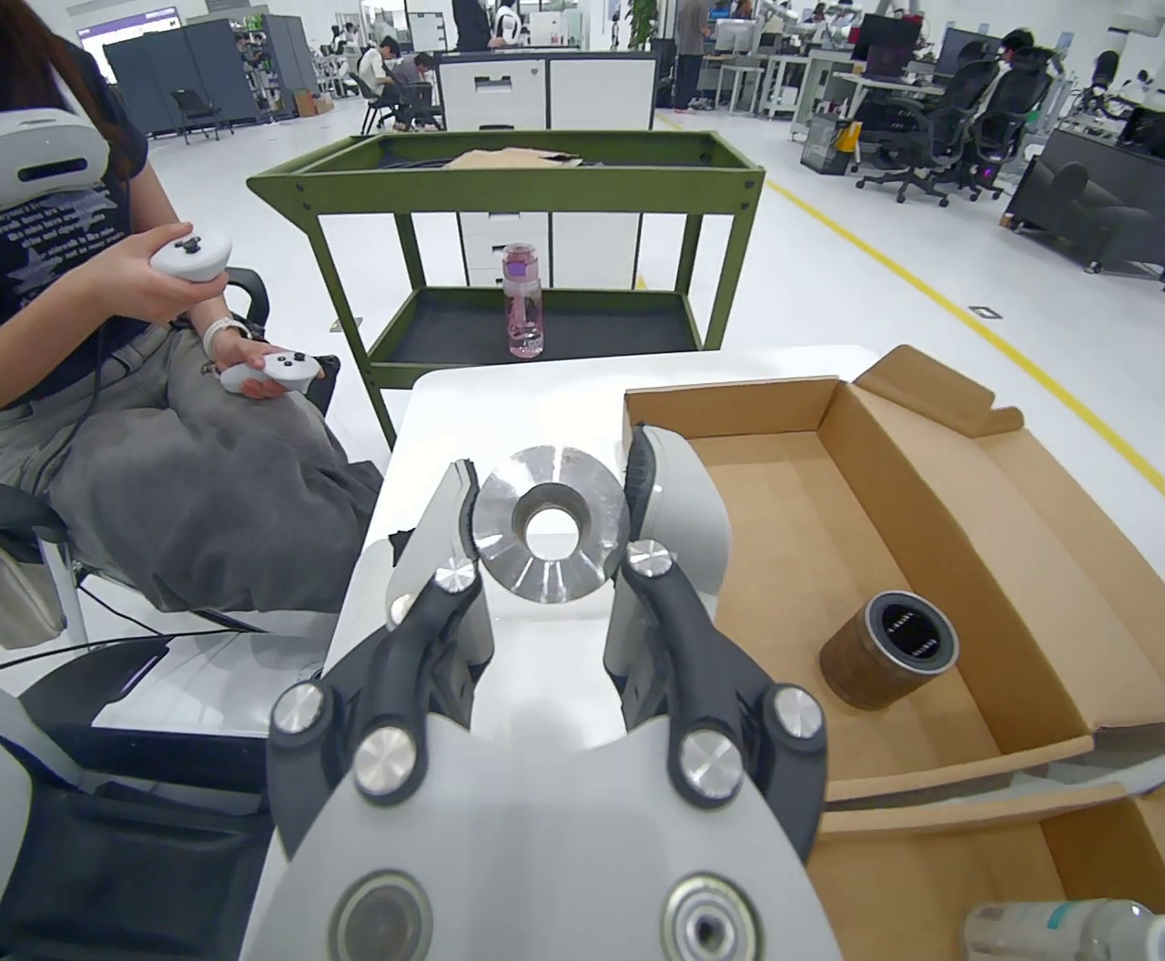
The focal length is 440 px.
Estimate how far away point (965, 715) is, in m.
0.264
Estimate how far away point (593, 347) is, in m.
0.931
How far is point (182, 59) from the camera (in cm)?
414.3
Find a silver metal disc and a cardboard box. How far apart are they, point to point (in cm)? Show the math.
Silver metal disc: pixel (540, 479), depth: about 11.1 cm
Cardboard box: pixel (892, 479), depth: about 34.9 cm
Offset across the image: about 27.7 cm
Depth offset = 34.9 - 11.1 = 23.8 cm
Straight-line distance = sqrt(offset across the image^2 + depth offset^2) = sqrt(27.7^2 + 23.8^2) = 36.5 cm
